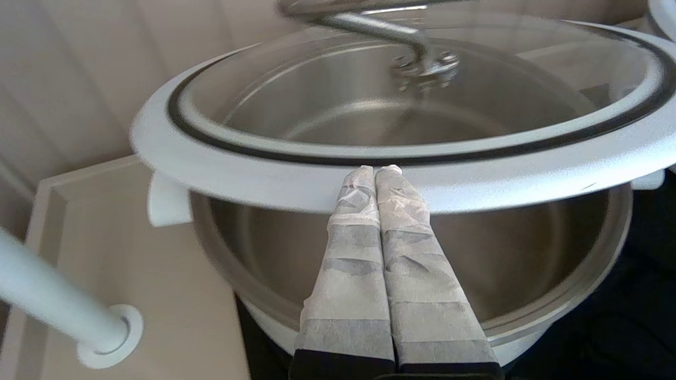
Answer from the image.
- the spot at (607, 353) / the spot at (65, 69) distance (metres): 0.577
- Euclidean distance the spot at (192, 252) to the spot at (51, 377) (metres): 0.149
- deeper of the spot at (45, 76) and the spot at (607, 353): spot at (45, 76)
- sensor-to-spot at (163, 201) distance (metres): 0.315
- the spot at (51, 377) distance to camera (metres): 0.313
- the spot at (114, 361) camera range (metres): 0.318
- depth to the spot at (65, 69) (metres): 0.409
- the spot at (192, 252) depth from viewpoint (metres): 0.381
